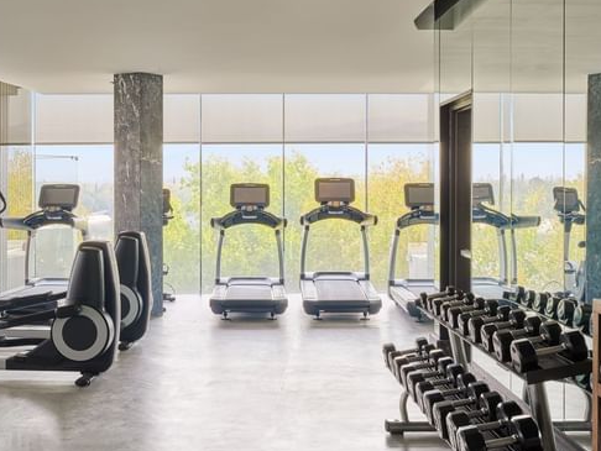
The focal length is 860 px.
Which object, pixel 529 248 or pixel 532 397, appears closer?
pixel 532 397

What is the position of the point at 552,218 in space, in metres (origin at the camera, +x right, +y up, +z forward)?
(1.20, 0.04, 4.18)

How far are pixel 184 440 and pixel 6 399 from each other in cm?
165

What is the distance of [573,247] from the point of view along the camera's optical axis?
3936mm

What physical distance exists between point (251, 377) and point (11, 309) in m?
2.38

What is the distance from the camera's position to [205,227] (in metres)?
16.2

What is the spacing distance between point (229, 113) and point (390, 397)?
713 cm

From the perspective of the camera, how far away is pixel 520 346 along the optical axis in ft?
10.5

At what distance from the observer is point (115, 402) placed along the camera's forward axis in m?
5.51

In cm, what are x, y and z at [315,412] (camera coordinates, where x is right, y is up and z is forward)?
(9, -115, 526)

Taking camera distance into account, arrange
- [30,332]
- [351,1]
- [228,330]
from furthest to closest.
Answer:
[228,330] → [30,332] → [351,1]

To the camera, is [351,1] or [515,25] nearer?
[515,25]

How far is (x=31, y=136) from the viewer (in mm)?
11458

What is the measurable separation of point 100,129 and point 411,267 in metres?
5.18

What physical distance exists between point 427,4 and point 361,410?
2674 millimetres

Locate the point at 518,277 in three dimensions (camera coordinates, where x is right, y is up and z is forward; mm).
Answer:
(1182, -283, 4741)

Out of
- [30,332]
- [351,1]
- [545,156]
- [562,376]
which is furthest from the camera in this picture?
[30,332]

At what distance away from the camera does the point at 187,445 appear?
452 cm

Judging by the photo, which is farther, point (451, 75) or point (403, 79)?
point (403, 79)

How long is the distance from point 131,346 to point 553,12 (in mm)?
4790

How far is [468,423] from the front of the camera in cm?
350

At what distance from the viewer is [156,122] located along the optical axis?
363 inches

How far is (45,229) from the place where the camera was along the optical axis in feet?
40.7
